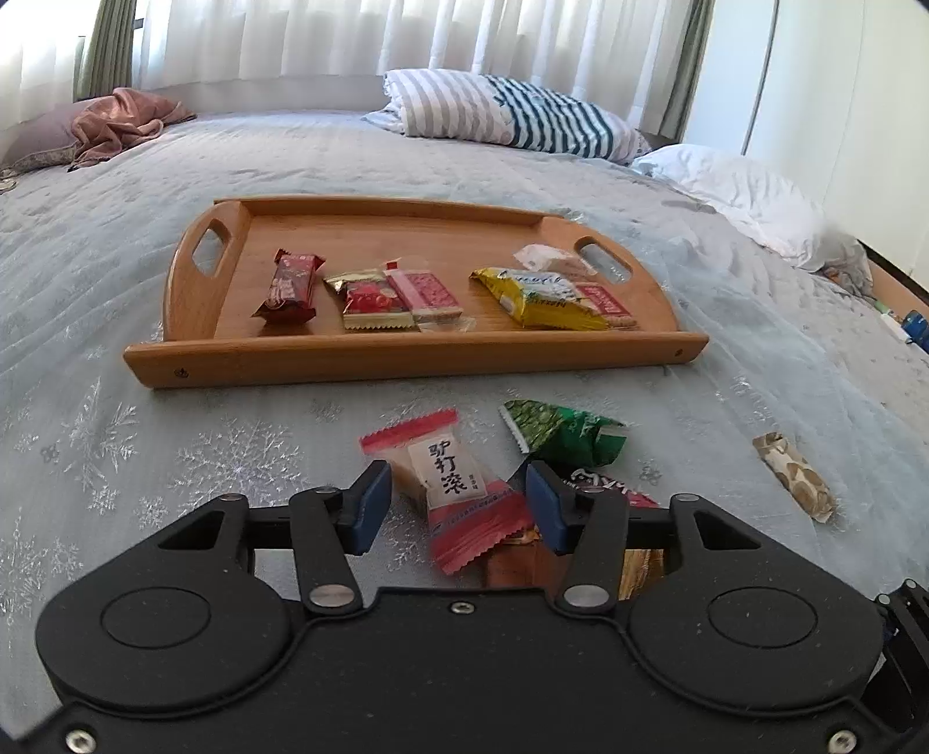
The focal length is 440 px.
(1) will need to grip the green packet at <550, 433>, how wide is it
A: 1.0 inches
B: 0.5 inches
C: 4.3 inches
D: 2.0 inches
Solution: A
(2) Could you work out the distance between the yellow packet at <537, 299> and the bedspread at <104, 459>?
A: 10.3 inches
B: 17.4 inches
C: 49.9 inches
D: 29.5 inches
Solution: A
(3) Let me know the length of the green packet at <550, 433>.
A: 2.3 inches
B: 5.1 inches
C: 3.4 inches
D: 1.5 inches
Solution: A
(4) How far does the green packet at <550, 433> sit from the red-and-gold packet at <288, 302>?
A: 6.3 inches
B: 1.6 inches
C: 4.0 inches
D: 2.6 inches
Solution: A
(5) Tell me the distance between the camera and the green packet at <550, 433>.
A: 7.2 inches
B: 16.5 inches
C: 25.0 inches
D: 10.9 inches
Solution: A
